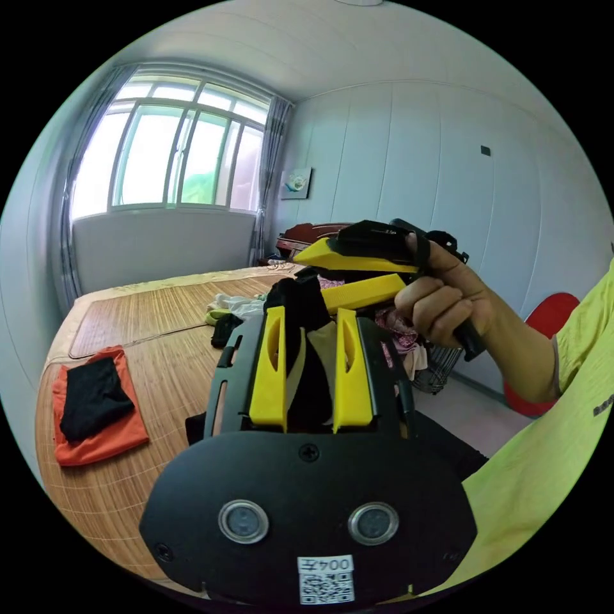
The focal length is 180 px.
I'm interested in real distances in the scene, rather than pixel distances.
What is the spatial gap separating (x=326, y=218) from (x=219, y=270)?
158.5 cm

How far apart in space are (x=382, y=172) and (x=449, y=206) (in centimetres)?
75.7

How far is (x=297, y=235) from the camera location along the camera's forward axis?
228.2 centimetres

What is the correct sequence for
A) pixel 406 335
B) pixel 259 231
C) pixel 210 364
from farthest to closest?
1. pixel 259 231
2. pixel 406 335
3. pixel 210 364

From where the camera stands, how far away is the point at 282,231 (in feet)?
8.413

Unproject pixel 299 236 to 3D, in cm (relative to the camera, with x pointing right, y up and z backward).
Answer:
(-13.6, 99.9, -227.0)

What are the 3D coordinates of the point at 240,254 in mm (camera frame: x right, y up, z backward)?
(-1017, 845, -2465)

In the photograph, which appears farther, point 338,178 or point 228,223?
point 228,223

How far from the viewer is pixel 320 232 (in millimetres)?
2086

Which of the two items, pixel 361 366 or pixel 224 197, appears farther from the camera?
pixel 224 197

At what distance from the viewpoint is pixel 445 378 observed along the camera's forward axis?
1.261m

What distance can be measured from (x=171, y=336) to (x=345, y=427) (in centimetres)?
80.4

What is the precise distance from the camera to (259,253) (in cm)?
260.6

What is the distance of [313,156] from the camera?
187.4cm

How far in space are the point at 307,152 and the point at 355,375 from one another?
2894mm

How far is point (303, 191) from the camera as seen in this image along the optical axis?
2.149 meters

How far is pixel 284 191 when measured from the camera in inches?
92.53

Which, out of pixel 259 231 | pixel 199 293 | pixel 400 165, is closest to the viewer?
pixel 199 293

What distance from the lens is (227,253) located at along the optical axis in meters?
2.289

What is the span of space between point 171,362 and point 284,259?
6.823 ft

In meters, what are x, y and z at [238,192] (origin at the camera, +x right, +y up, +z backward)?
(-1.004, 1.712, -2.123)

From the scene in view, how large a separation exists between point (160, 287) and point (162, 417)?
1.102 metres

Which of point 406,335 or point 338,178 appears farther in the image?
point 338,178
